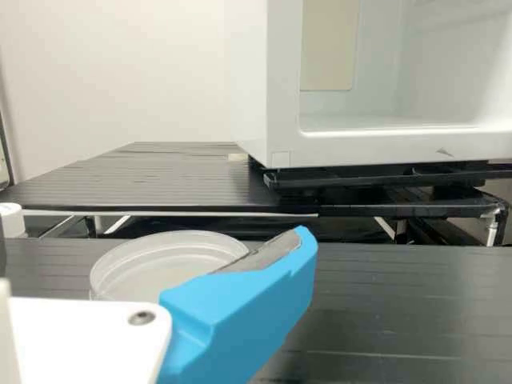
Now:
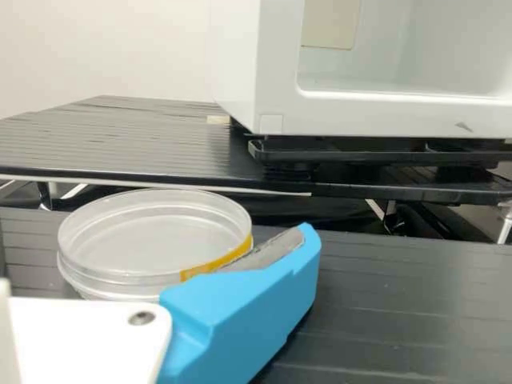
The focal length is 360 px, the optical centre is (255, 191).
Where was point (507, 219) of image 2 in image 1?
[491, 228]
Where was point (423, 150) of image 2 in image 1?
[410, 173]
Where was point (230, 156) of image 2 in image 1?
[250, 187]
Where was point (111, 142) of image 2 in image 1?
[149, 181]
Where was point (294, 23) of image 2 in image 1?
[294, 81]
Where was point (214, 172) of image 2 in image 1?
[236, 201]
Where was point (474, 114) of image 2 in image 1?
[452, 141]
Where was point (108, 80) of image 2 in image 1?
[140, 128]
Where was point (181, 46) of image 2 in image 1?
[202, 95]
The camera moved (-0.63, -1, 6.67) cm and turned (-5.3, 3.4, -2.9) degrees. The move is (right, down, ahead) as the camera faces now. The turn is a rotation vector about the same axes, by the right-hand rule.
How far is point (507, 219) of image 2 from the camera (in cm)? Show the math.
Same point in image 1: (491, 228)
Lens distortion: small
Without the rotation = (491, 228) rotated by (5.3, -3.4, 2.9) degrees = (459, 205)
Parallax in x = 459 − 507 = -48 px
Pixels from centre = 459 − 255 = 204 px
Depth = (focal length × move right − pixels from centre × move ahead) ÷ parallax = (360 × (-0.63) − 204 × 6.67) ÷ (-48) = (-226.8 − 1360.68) ÷ (-48) = -1587.48 ÷ (-48) = 33.1 cm
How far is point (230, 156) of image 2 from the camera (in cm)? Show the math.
Same point in image 1: (250, 187)
Lens distortion: small
Without the rotation = (250, 187) rotated by (5.3, -3.4, 2.9) degrees = (230, 153)
Parallax in y = 153 − 156 = -3 px, too small to triangulate
Estimated depth ≈ 39.4 cm
